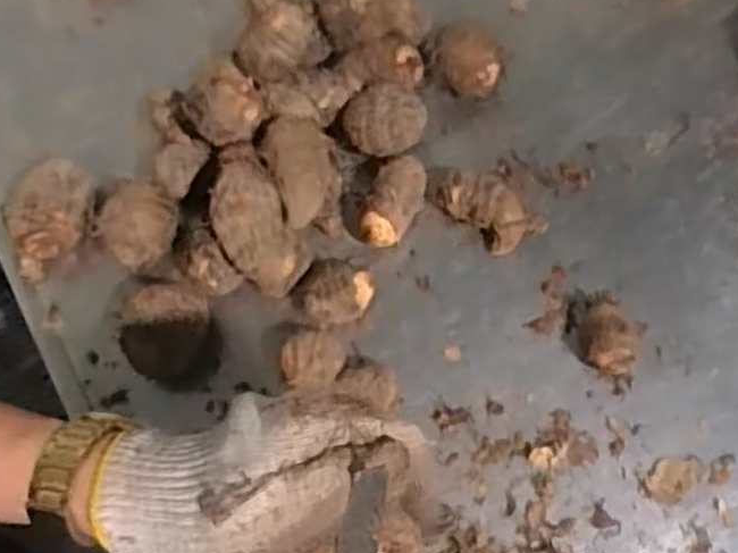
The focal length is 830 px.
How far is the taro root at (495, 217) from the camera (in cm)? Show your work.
Endpoints: (444, 171), (524, 240)
Real size ≈ 7.5 cm
Apparent size = √((524 − 444)² + (240 − 171)²) = 106 px
Depth = focal length × real size / apparent size = 830 × 7.5 / 106 = 58.7 cm
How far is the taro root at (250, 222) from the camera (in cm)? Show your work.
Endpoints: (220, 154), (282, 296)
Real size ≈ 10.3 cm
Apparent size = √((282 − 220)² + (296 − 154)²) = 155 px
Depth = focal length × real size / apparent size = 830 × 10.3 / 155 = 55.2 cm
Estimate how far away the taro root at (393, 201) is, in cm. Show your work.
Endpoints: (412, 155), (375, 248)
Real size ≈ 7.0 cm
Apparent size = √((412 − 375)² + (248 − 155)²) = 100 px
Depth = focal length × real size / apparent size = 830 × 7.0 / 100 = 58.1 cm
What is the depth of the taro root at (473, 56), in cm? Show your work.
Endpoints: (468, 22), (468, 99)
Real size ≈ 5.7 cm
Apparent size = 99 − 22 = 77 px
Depth = focal length × real size / apparent size = 830 × 5.7 / 77 = 61.4 cm
